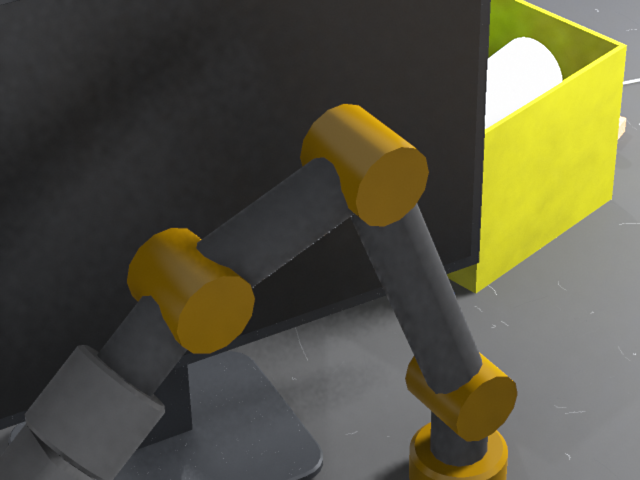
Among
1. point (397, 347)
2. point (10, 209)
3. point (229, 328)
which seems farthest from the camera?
point (397, 347)

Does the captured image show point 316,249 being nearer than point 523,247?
Yes

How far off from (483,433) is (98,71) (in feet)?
1.325

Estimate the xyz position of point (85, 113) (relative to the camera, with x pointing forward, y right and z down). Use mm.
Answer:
(1254, -161, -87)

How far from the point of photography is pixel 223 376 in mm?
1536

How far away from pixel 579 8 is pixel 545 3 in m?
0.039

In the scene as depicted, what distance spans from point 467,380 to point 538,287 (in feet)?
1.010

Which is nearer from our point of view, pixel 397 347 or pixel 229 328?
pixel 229 328

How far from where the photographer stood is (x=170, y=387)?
56.95 inches

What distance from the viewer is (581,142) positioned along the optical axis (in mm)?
1659

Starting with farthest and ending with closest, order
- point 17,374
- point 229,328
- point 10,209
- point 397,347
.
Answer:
point 397,347, point 17,374, point 10,209, point 229,328

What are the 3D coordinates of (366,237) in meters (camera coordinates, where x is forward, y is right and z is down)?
(1.232, 0.031, -0.002)

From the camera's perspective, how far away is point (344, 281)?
4.795 feet

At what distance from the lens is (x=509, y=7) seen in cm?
172.4

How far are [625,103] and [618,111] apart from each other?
0.660 ft

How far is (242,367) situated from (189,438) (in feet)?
0.313

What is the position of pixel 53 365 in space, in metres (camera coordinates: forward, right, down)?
(1.363, -0.199, 0.094)

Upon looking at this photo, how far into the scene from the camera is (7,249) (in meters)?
1.285

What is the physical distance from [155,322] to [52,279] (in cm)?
17.7

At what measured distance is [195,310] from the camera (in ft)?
3.791

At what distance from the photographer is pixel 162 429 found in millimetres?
1467

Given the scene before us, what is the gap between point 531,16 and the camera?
1.709m

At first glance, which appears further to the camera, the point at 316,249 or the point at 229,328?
the point at 316,249
